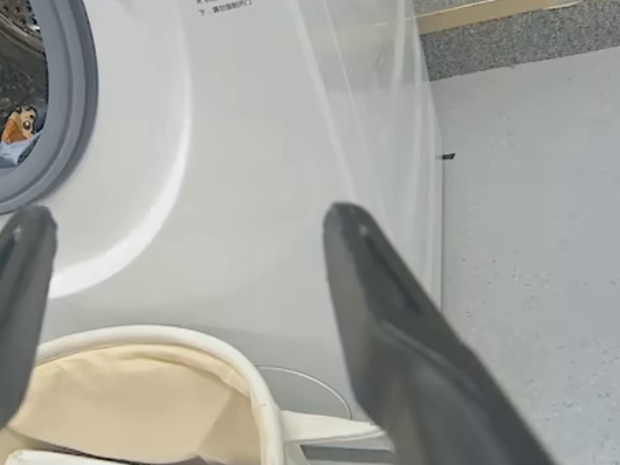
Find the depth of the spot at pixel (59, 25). 0.38 metres
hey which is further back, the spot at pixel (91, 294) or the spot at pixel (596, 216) The spot at pixel (596, 216)
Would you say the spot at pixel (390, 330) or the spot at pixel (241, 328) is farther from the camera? The spot at pixel (241, 328)
